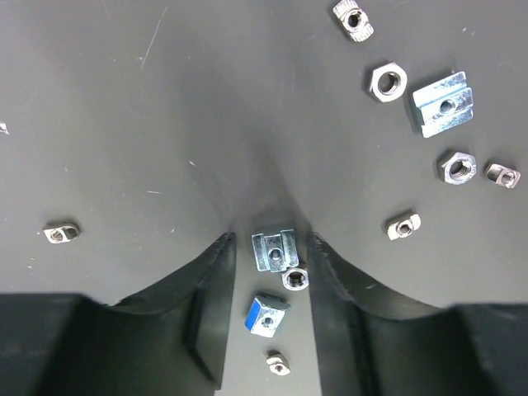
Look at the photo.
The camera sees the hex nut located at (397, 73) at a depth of 11.9 centimetres.
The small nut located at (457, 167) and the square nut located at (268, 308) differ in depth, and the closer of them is the small nut.
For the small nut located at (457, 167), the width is 1.6 centimetres.
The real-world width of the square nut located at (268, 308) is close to 1.7 centimetres.
